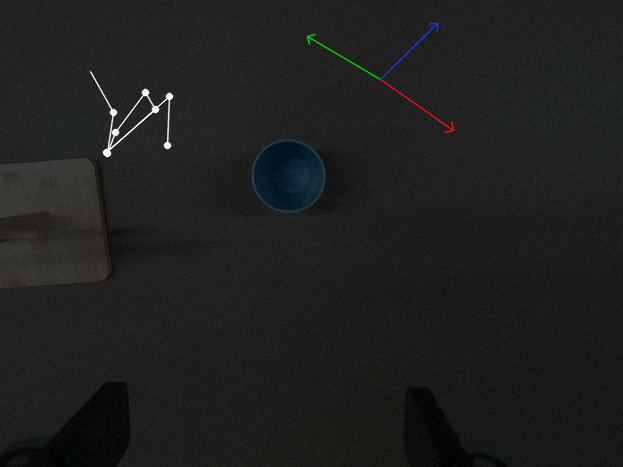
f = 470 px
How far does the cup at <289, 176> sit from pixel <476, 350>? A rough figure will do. 0.34 m
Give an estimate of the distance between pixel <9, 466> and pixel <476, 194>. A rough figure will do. 0.59 m
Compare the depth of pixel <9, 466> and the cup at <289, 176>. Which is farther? the cup at <289, 176>
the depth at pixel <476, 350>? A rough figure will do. 0.64 m
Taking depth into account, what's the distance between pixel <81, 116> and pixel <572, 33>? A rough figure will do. 0.62 m
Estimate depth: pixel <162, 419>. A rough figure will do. 0.64 m
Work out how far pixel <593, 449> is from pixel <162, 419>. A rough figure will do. 0.61 m
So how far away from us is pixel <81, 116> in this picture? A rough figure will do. 0.58 m
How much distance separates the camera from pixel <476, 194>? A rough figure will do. 0.61 m
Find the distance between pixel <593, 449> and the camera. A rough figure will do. 0.66 m
